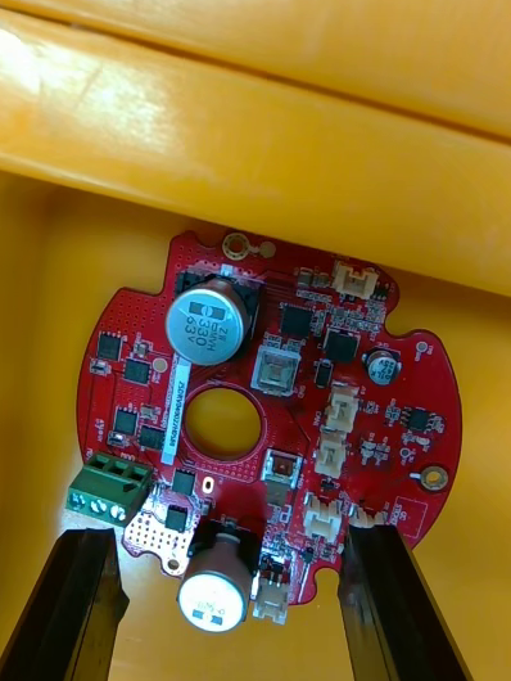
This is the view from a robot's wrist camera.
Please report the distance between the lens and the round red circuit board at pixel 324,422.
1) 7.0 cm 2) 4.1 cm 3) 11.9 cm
3)
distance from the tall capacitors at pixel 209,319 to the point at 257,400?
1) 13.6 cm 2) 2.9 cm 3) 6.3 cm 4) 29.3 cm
2)
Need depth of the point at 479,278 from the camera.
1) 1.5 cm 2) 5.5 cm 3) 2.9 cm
2)
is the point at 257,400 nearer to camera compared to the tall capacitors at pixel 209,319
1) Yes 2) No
2)
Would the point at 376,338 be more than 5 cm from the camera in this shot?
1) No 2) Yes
2)
